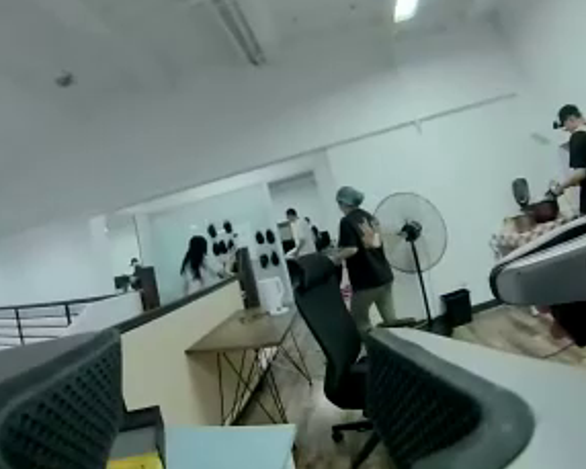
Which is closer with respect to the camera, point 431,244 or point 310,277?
point 310,277

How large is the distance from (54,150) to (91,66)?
1.939 m

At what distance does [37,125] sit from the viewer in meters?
3.449

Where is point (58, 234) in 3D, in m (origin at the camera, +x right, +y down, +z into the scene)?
(-3.763, 0.121, 4.195)

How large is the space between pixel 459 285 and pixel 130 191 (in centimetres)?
412.0

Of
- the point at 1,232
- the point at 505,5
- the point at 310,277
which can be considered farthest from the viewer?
the point at 1,232

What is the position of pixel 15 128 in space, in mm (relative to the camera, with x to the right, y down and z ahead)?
(-4041, -1437, 3268)

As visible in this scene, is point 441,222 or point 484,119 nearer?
point 441,222

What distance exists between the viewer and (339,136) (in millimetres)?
3311

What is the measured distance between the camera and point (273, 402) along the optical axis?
2.468 m

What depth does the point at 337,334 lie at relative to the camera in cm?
172.0

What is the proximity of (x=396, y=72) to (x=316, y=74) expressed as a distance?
0.921 meters

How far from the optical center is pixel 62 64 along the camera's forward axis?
2530 mm

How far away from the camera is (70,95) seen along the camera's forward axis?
10.274 ft

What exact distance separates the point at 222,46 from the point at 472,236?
3.546 metres

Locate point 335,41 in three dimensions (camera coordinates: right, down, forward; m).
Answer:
(0.559, -2.256, 3.248)

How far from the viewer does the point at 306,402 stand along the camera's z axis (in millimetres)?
2399

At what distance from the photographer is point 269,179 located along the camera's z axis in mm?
5361

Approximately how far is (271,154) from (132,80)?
81.92 inches

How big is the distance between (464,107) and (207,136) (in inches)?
117.99

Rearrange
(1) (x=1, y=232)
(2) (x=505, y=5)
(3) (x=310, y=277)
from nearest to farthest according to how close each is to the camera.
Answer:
(3) (x=310, y=277)
(2) (x=505, y=5)
(1) (x=1, y=232)

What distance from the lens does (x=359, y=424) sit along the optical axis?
5.835 feet
